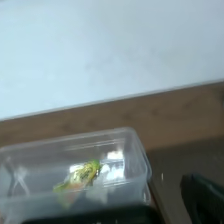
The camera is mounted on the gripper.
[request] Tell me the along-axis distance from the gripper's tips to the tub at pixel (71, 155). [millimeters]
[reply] 326 millimeters
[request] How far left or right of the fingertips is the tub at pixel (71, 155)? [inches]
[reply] 1.4 inches left
